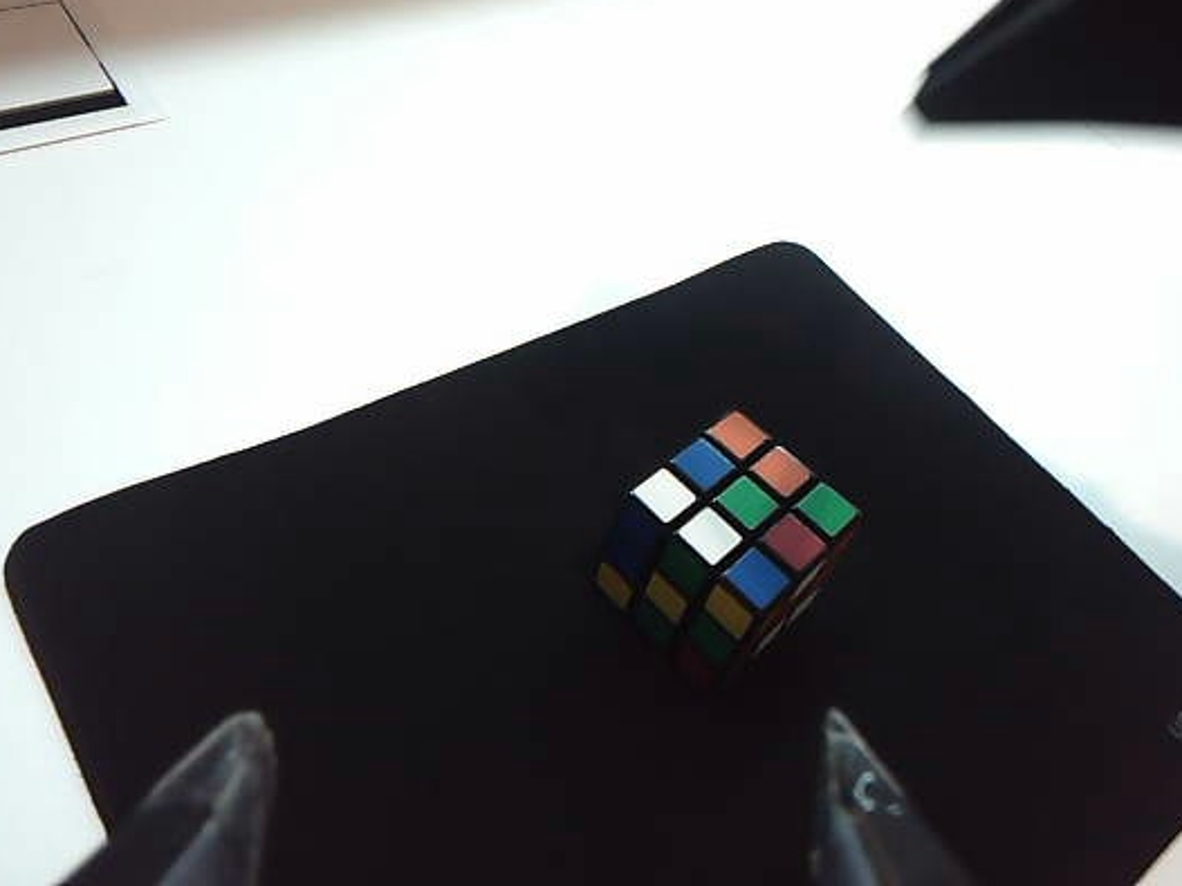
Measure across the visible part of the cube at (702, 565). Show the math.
Real size ≈ 7.8 cm
Opposite edges: (642, 630), (802, 460)
Size in pixels = √((802 - 642)² + (630 - 460)²) = 233 px
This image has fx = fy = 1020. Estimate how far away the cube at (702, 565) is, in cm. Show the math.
Distance from the camera = focal length · real size / size in pixels = 1020 · 7.8 / 233 = 34.1 cm
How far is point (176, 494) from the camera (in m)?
0.347
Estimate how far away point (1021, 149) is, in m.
0.620
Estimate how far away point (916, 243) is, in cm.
53.5
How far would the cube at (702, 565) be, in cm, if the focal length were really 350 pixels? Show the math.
Distance from the camera = focal length · real size / size in pixels = 350 · 7.8 / 233 = 11.7 cm
